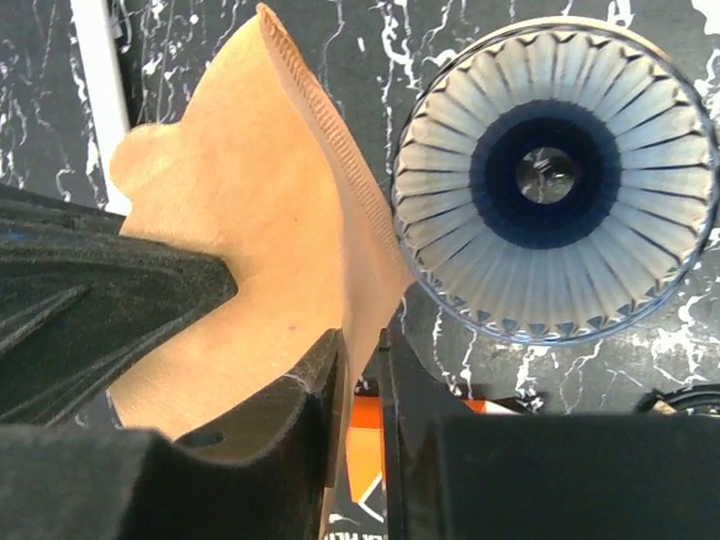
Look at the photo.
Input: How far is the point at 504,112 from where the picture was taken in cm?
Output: 21.3
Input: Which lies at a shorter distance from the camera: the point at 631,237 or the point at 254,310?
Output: point at 254,310
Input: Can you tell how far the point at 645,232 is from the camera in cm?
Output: 19.9
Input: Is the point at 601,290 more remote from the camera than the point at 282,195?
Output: yes
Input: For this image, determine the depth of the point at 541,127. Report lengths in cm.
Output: 21.2
